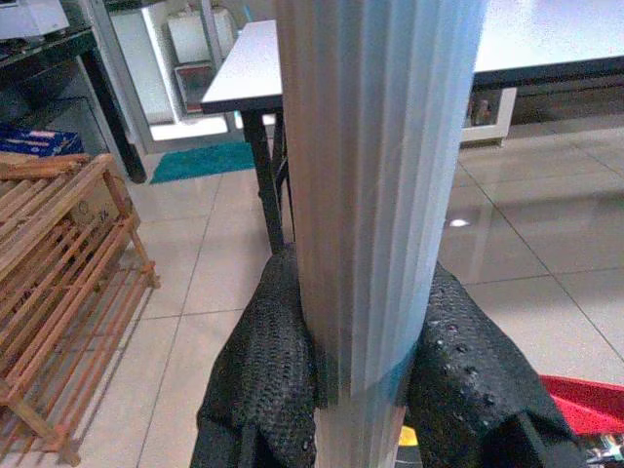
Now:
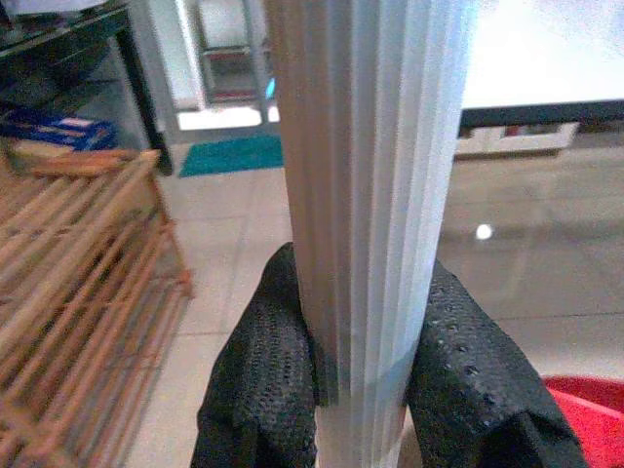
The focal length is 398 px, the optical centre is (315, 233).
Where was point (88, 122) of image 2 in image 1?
[54, 133]
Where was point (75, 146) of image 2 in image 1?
[40, 154]
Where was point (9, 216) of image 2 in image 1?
out of view
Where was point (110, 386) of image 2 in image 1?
[76, 364]
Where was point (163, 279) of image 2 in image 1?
[127, 270]
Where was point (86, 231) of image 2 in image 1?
[40, 220]
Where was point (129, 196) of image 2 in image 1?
[83, 192]
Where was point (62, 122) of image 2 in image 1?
[30, 134]
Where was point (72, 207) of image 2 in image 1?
[31, 202]
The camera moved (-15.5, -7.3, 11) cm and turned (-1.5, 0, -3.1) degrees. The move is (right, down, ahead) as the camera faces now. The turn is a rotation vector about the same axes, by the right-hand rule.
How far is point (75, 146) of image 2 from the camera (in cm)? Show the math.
Match in image 1: (40, 154)
Lens distortion: small
Without the rotation = (40, 154) rotated by (1.5, 0, 3.1) degrees = (43, 128)
Shift in x = 43 − 75 = -32 px
Pixels from centre = 43 − 315 = -272 px
Depth = (focal length × move right − pixels from centre × move ahead) / shift = (398 × (-15.5) − (-272) × 11) / (-32) = (-6169 − (-2992)) / (-32) = -3177 / (-32) = 99.3 cm
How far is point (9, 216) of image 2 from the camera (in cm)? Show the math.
Match in image 1: out of view, so can't triangulate
Depth by eye ≈ 74.7 cm
